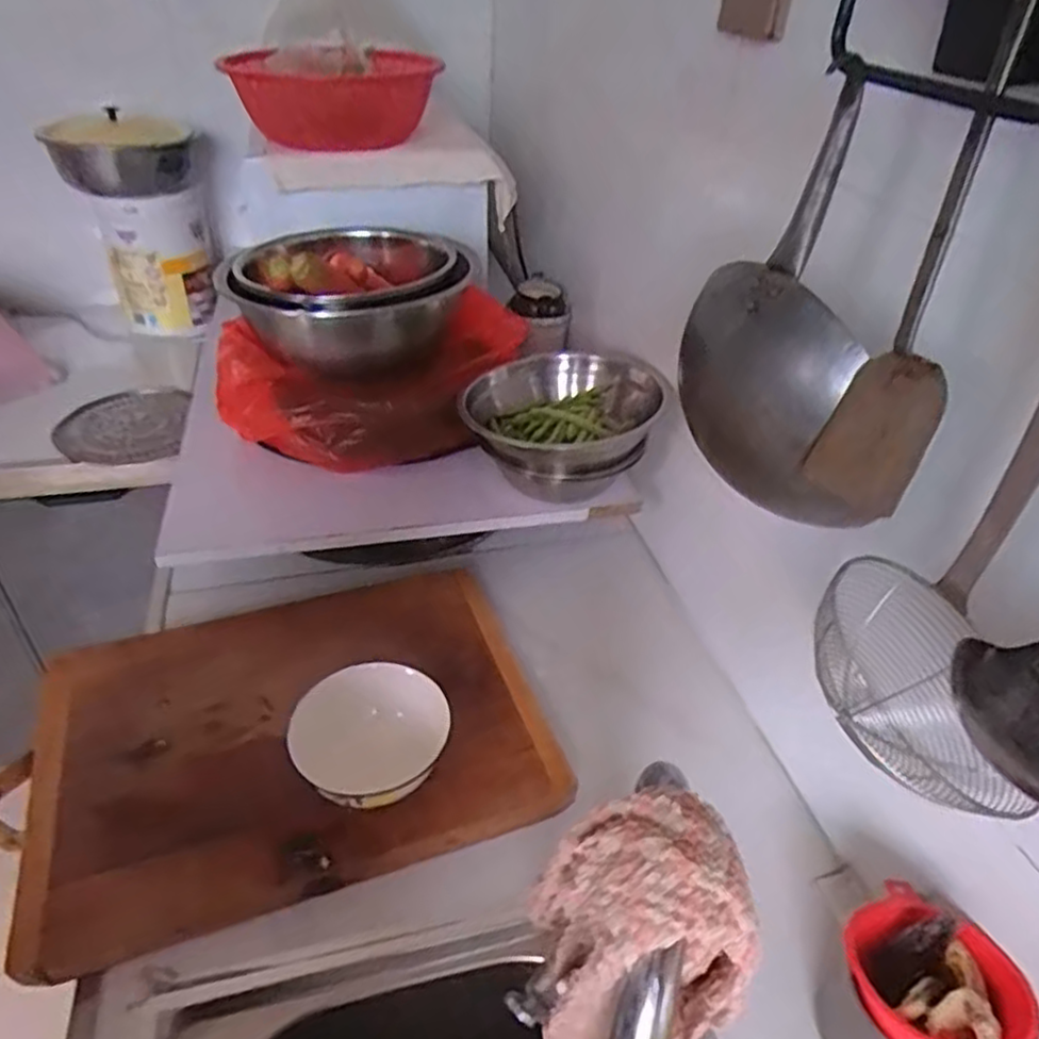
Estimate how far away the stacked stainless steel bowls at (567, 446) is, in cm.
85.6
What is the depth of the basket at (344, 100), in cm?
94.2
